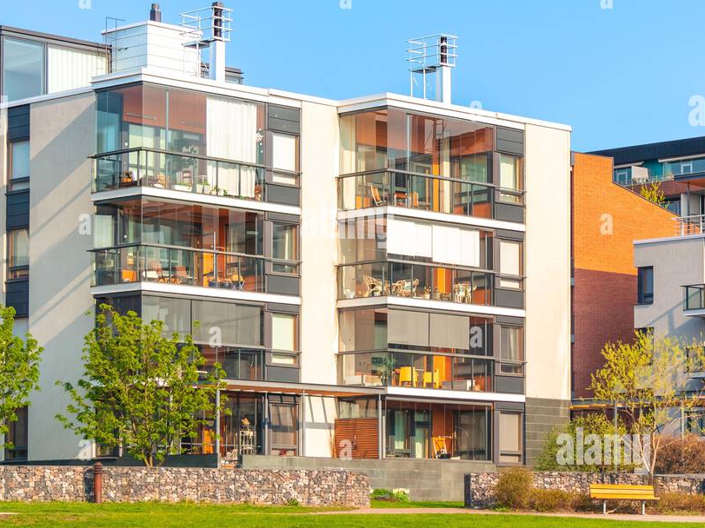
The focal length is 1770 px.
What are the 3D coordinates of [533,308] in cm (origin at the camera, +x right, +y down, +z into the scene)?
(625, 155, 6124)

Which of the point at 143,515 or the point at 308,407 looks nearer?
the point at 143,515

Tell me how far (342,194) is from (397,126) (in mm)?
2901

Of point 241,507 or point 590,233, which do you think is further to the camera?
point 590,233

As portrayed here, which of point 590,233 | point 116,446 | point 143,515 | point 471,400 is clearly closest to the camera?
point 143,515

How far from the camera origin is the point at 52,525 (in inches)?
1330

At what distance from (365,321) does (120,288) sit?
31.1 ft

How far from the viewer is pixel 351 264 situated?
5797 cm

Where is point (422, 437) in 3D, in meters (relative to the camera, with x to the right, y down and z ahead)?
(2.31, 5.77, 58.91)

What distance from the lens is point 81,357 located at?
52348 mm

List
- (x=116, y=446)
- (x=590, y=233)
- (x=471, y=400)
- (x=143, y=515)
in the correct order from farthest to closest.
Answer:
(x=590, y=233)
(x=471, y=400)
(x=116, y=446)
(x=143, y=515)

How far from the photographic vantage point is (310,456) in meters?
56.2

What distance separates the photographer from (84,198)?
5398 cm

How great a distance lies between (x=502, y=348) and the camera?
60.1m

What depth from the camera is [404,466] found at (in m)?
55.0

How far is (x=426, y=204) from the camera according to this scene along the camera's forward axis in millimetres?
58947

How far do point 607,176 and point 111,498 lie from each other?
36403 millimetres

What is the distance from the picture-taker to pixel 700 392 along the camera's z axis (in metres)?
61.9

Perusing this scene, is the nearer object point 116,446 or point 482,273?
point 116,446

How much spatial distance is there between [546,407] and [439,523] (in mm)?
27632

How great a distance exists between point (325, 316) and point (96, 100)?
410 inches

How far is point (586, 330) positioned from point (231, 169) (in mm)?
21077

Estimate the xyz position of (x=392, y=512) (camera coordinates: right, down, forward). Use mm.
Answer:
(877, 5465, 38874)
